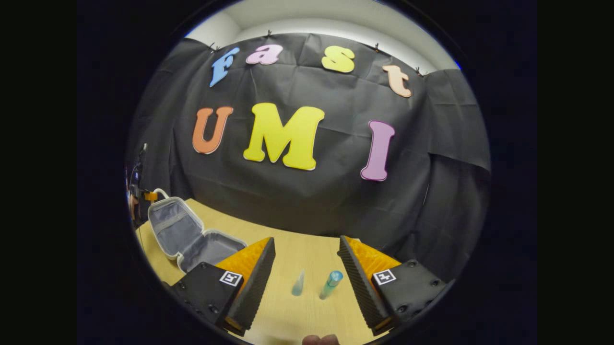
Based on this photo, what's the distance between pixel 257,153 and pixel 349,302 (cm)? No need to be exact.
Straight line: 84 centimetres.

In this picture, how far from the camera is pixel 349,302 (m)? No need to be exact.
0.38 metres.

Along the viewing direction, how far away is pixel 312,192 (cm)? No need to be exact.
Estimated at 77 centimetres.

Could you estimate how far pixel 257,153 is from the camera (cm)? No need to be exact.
Its depth is about 75 centimetres.

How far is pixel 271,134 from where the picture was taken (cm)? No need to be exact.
Approximately 73 centimetres.

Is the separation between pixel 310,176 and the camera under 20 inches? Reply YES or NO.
NO

